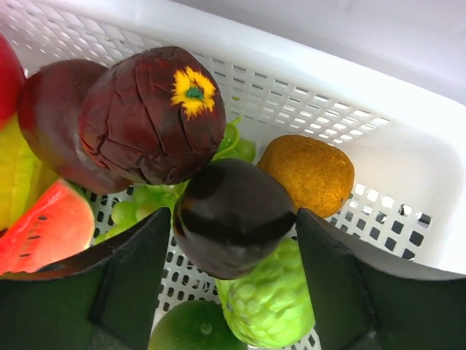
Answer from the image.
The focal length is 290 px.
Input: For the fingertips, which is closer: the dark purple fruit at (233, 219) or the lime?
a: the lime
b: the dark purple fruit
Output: b
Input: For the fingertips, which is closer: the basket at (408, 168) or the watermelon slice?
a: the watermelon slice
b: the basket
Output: b
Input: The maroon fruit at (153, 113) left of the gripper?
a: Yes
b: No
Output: a
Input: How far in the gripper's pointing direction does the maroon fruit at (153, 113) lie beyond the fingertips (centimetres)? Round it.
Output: 1 cm.
